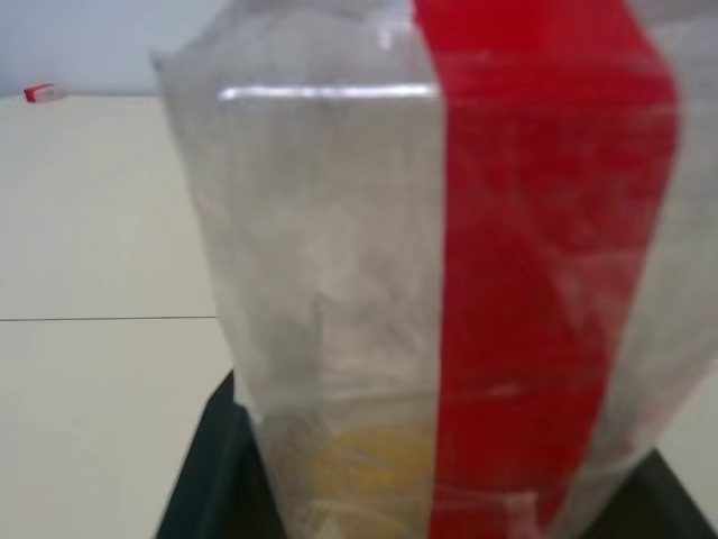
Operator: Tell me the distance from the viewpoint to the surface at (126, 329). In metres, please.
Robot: Estimated at 0.200 m.
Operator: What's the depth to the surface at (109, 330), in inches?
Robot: Depth: 7.8 in.
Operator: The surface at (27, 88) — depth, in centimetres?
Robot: About 47.3 cm.
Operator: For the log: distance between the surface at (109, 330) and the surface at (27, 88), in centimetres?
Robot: Around 43.1 cm.
